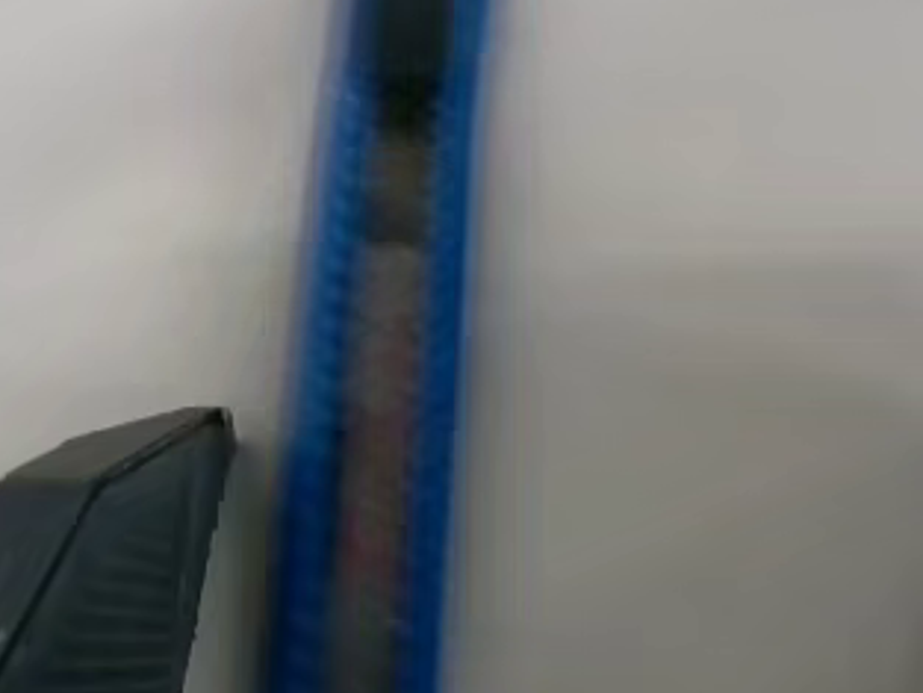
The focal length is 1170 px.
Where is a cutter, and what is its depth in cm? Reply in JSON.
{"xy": [378, 414], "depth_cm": 10.2}
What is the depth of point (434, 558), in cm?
10.1
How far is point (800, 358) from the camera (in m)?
0.111
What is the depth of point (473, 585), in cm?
10.5
